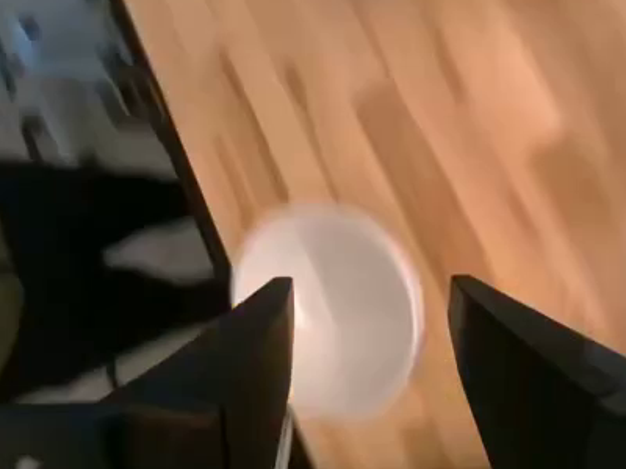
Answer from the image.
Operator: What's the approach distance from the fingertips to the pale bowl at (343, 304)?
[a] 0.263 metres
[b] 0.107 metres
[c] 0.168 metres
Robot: a
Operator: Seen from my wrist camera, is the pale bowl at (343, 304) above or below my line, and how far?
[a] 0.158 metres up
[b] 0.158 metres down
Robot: b
